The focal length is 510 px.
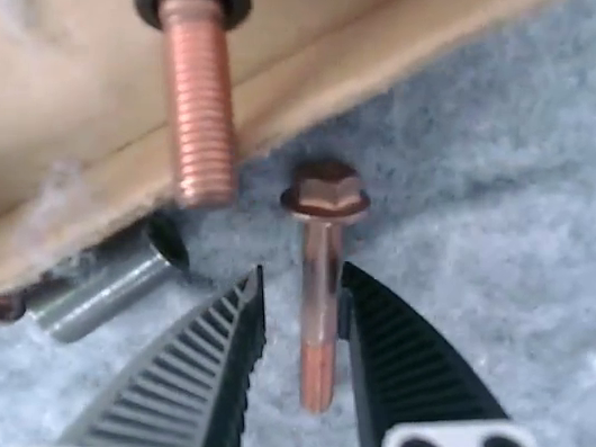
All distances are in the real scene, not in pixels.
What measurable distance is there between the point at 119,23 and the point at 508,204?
0.319ft

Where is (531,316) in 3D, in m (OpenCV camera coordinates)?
(0.064, 0.026, 0.138)

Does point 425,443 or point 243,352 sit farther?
point 243,352

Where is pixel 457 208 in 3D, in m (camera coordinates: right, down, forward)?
(0.039, -0.004, 0.124)

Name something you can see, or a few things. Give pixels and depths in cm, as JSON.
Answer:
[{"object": "loose bolt", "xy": [321, 248], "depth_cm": 12.0}, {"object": "grey sleeve", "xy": [106, 283], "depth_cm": 11.6}]

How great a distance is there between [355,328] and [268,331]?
39 millimetres

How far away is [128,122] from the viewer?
0.112m

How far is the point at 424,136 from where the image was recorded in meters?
0.117

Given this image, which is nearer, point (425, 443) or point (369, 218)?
point (425, 443)

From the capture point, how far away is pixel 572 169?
12.1 cm

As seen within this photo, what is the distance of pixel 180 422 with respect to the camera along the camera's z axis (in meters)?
0.082

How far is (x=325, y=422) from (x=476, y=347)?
49 mm

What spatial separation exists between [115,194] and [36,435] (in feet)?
0.334

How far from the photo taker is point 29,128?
11.2 cm

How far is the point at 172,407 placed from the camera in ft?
0.278

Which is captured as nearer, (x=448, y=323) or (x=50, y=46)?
(x=50, y=46)

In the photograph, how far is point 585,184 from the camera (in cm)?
12.2

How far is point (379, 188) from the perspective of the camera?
4.79 inches
